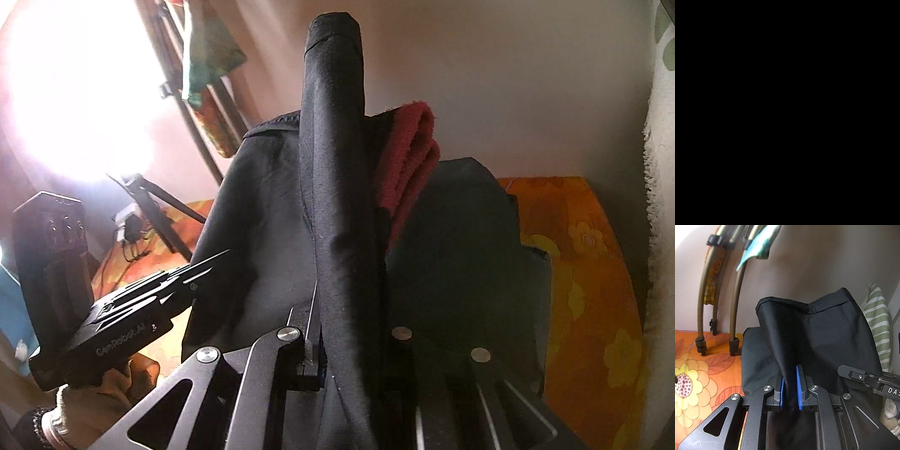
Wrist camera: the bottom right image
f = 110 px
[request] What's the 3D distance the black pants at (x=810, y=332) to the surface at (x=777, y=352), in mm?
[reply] Roughly 72mm
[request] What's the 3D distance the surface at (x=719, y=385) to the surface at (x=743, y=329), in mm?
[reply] Roughly 185mm
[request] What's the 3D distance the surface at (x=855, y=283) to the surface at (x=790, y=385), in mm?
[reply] Roughly 429mm
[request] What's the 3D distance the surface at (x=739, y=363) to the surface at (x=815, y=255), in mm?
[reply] Roughly 347mm
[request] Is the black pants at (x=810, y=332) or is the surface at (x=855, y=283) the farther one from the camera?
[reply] The surface at (x=855, y=283)
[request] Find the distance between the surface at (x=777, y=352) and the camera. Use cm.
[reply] Roughly 11.0cm
